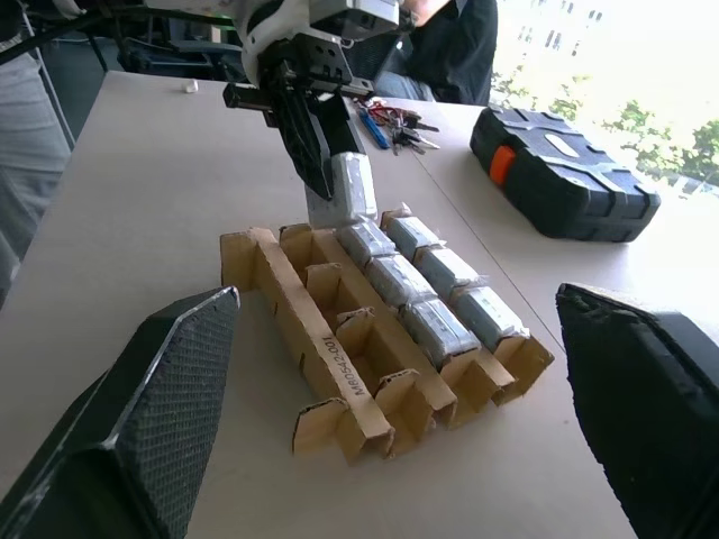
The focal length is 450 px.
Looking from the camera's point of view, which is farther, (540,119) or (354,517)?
(540,119)

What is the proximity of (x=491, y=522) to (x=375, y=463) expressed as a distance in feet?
0.213

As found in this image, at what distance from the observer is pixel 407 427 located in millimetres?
241

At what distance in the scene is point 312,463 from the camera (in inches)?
9.09

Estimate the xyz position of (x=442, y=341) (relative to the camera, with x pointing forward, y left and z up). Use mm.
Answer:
(247, -48, -40)

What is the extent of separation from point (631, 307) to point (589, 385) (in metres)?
0.019

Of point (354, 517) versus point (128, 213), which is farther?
point (128, 213)

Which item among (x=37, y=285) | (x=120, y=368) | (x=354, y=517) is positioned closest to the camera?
(x=120, y=368)

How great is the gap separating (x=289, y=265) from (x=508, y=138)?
36.0cm

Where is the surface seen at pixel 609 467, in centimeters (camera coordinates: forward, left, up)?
(7.8, -4.5, -3.6)

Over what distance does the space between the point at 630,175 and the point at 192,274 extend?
18.73 inches

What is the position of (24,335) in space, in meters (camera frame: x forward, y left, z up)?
(0.256, 0.196, -0.039)

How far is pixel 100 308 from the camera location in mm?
282

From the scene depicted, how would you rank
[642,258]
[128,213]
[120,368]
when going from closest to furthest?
[120,368] → [128,213] → [642,258]

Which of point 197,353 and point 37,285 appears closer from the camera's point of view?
point 197,353

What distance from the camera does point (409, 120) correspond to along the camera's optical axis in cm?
62.6

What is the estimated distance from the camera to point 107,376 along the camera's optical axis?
6.3 cm

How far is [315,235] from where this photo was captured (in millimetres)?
308

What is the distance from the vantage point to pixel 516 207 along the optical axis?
508 millimetres

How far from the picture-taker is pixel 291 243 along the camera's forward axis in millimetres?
304

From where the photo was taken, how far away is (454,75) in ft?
3.708

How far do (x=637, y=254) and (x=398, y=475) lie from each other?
0.396 meters

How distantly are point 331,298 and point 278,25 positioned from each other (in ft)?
0.557
